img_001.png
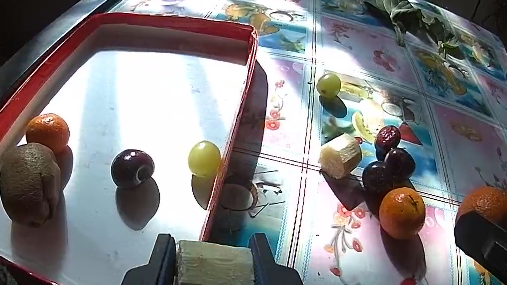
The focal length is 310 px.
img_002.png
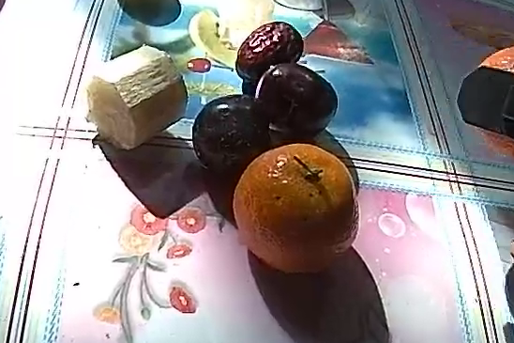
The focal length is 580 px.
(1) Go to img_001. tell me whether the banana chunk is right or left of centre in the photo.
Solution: right
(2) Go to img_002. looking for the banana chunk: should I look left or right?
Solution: left
